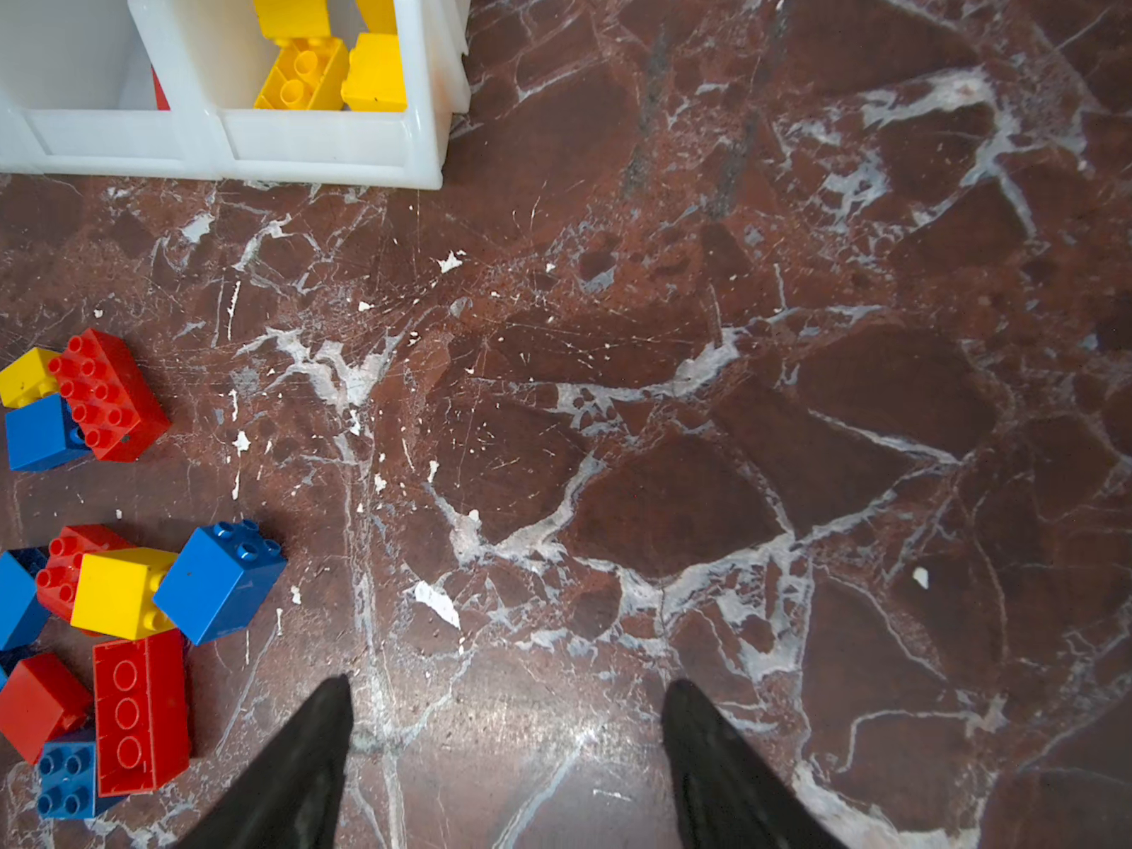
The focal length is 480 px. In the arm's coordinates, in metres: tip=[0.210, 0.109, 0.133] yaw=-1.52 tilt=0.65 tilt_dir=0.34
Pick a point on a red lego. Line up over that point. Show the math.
Red lego: pixel (114, 408)
Going straight down, the gripper lands at: (556, 589)
Gap right in the picture ~ -0.223 m
Gap up in the picture ~ 0.082 m
Picture right, in the arm's axes = (cos(yaw), sin(yaw)) = (cos(-1.52), sin(-1.52)) = (0.051, -0.999)
Picture up, in the arm's axes = (-sin(yaw), cos(yaw)) = (0.999, 0.051)
Move = gap right * picture right + gap up * picture up = -0.223 * (0.051, -0.999) + 0.082 * (0.999, 0.051) = (0.071, 0.227) m
Goal = tip + move = (0.210, 0.109) + (0.071, 0.227) = (0.281, 0.336) m
Length of the move = sqrt(0.071**2 + 0.227**2) = 0.238 m
Already lined up (within 0.02 m)? 0.238 >= 0.02, so no
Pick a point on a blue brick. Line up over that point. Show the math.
Blue brick: pixel (228, 567)
Going straight down, the gripper lands at: (556, 589)
Gap right in the picture ~ -0.143 m
Gap up in the picture ~ 0.010 m
Picture right, in the arm's axes = (cos(yaw), sin(yaw)) = (cos(-1.52), sin(-1.52)) = (0.051, -0.999)
Picture up, in the arm's axes = (-sin(yaw), cos(yaw)) = (0.999, 0.051)
Move = gap right * picture right + gap up * picture up = -0.143 * (0.051, -0.999) + 0.010 * (0.999, 0.051) = (0.003, 0.143) m
Goal = tip + move = (0.210, 0.109) + (0.003, 0.143) = (0.213, 0.252) m
Length of the move = sqrt(0.003**2 + 0.143**2) = 0.143 m
Already lined up (within 0.02 m)? 0.143 >= 0.02, so no
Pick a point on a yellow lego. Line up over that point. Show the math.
Yellow lego: pixel (119, 576)
Going straight down, the gripper lands at: (556, 589)
Gap right in the picture ~ -0.201 m
Gap up in the picture ~ 0.005 m
Picture right, in the arm's axes = (cos(yaw), sin(yaw)) = (cos(-1.52), sin(-1.52)) = (0.051, -0.999)
Picture up, in the arm's axes = (-sin(yaw), cos(yaw)) = (0.999, 0.051)
Move = gap right * picture right + gap up * picture up = -0.201 * (0.051, -0.999) + 0.005 * (0.999, 0.051) = (-0.005, 0.201) m
Goal = tip + move = (0.210, 0.109) + (-0.005, 0.201) = (0.205, 0.310) m
Length of the move = sqrt((-0.005)**2 + 0.201**2) = 0.201 m
Already lined up (within 0.02 m)? 0.201 >= 0.02, so no
